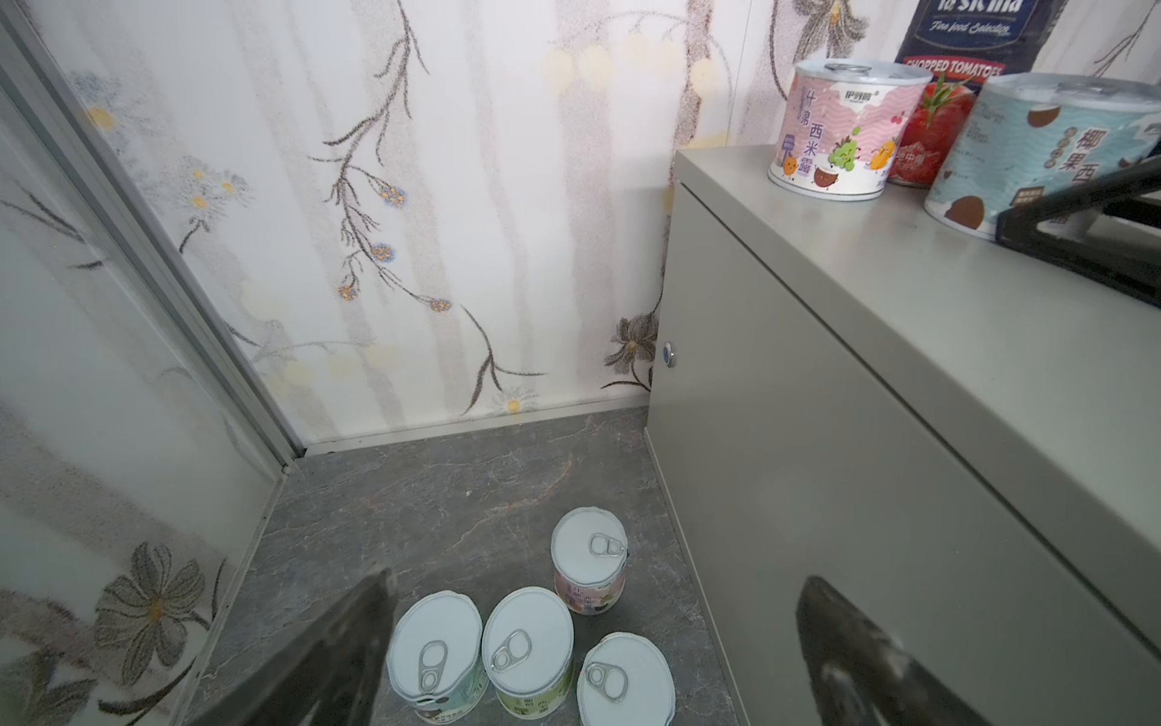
Prompt: the depth at the floor can at (530,621)?
(a) 13.5 inches
(b) 29.7 inches
(c) 65.0 inches
(d) 142.5 inches
Response: (a) 13.5 inches

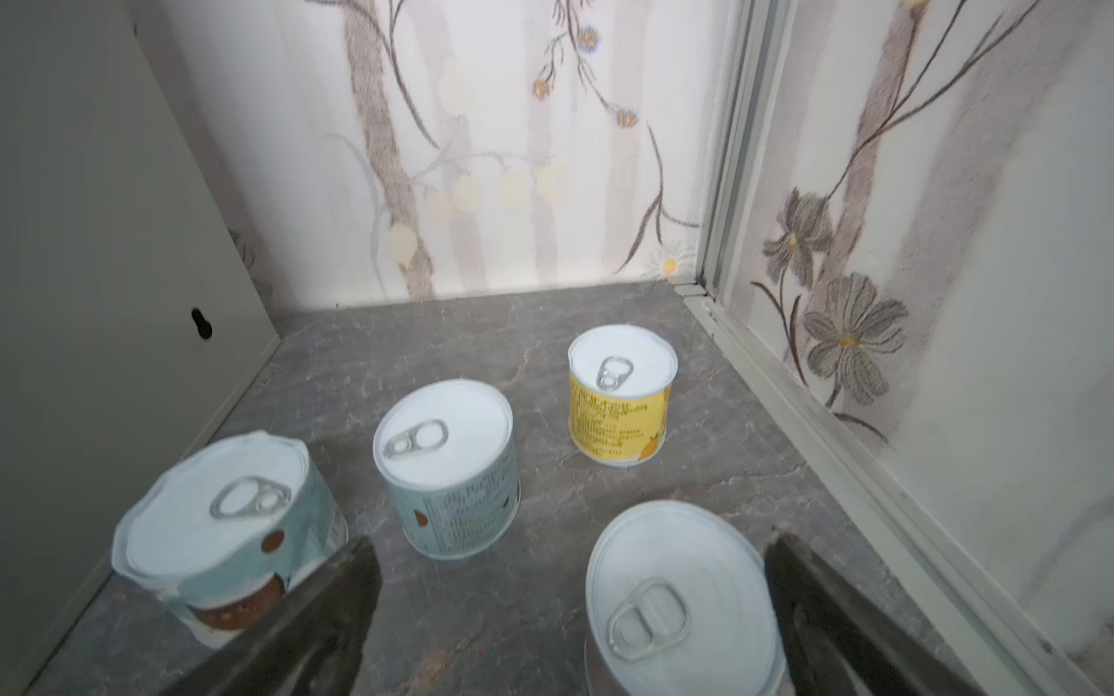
Prompt: the depth at the tall can at (442,445)?
(a) 5.6 inches
(b) 8.4 inches
(c) 12.7 inches
Response: (b) 8.4 inches

